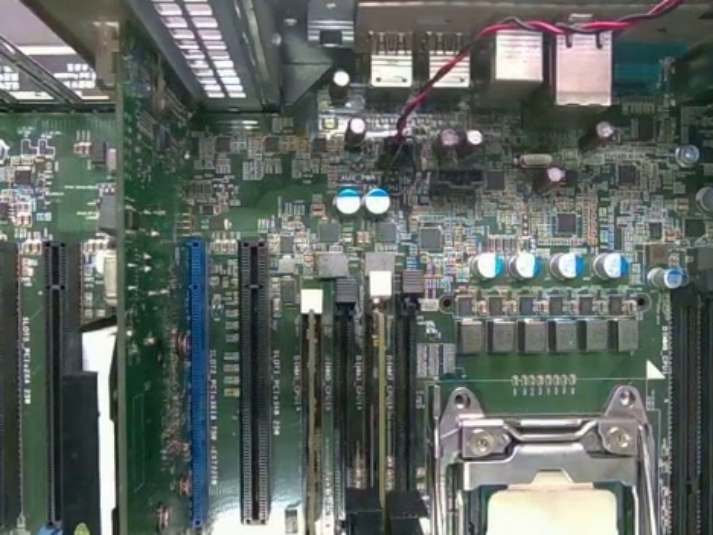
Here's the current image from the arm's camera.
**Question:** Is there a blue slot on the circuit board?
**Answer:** Yes, there is a blue slot.

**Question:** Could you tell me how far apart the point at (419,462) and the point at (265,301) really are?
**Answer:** 2.9 inches

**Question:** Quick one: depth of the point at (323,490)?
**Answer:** 7.5 inches

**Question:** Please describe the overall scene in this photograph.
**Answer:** The photograph looks down on a densely populated green circuit board inside a metal computer chassis. Long expansion and memory slots run vertically through the left and middle of the view, while a processor in a metal retaining frame sits at the lower right. Metal connector housings line the top edge, and a red and black cable runs down from the upper right.

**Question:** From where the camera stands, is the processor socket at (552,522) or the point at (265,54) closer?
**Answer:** the point at (265,54)

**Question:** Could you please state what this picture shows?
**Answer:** The picture shows a computer motherboard with expansion slots, memory slots, a processor and many small electronic components.

